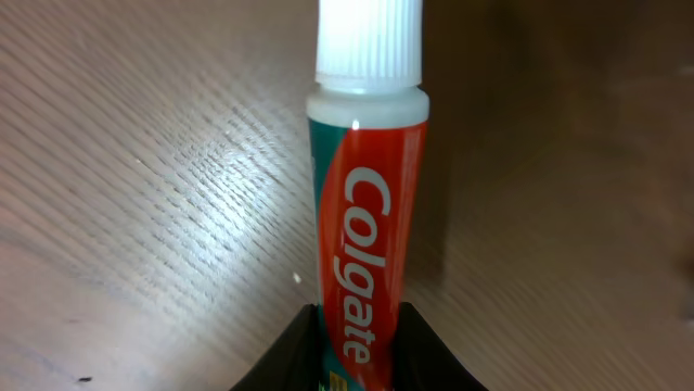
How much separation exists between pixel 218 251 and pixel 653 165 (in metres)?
0.18

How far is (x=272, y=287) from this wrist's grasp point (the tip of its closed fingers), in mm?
70

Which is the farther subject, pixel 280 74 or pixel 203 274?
pixel 203 274

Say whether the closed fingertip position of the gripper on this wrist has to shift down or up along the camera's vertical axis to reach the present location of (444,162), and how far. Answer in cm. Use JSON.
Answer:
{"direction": "up", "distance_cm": 4.7}

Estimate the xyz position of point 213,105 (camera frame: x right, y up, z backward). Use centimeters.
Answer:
(-5.0, 3.3, -12.7)

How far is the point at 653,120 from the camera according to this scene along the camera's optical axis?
0.13 m

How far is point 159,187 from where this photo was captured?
139 millimetres

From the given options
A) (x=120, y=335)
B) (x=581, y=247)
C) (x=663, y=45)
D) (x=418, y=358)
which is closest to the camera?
(x=418, y=358)

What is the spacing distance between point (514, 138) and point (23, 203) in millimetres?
197

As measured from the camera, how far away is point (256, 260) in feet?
0.50

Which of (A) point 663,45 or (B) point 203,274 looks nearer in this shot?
(A) point 663,45

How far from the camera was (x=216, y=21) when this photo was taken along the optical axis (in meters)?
0.12

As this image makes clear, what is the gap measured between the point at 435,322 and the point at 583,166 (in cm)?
9.1

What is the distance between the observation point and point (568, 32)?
11.6cm

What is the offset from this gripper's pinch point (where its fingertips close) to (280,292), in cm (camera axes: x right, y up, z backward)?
(-3.0, -0.9, -6.3)

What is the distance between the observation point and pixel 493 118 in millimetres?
127

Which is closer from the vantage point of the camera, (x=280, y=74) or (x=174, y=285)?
(x=280, y=74)

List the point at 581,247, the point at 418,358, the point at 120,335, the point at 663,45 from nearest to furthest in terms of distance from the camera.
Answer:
1. the point at 418,358
2. the point at 663,45
3. the point at 581,247
4. the point at 120,335

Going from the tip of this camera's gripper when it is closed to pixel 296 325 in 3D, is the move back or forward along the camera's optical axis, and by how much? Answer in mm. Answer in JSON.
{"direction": "back", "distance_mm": 17}

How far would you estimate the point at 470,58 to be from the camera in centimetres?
12.0

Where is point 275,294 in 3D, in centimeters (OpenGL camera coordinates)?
(-3.3, -4.4, -15.8)

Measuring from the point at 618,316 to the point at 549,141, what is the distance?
3.78 inches

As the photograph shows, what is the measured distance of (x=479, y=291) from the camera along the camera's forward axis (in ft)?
0.51

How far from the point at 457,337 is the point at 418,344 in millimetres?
111

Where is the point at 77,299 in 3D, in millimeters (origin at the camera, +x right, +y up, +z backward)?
(-126, -47, -161)

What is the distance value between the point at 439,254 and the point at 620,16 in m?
0.10

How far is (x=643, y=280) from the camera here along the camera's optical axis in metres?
0.15
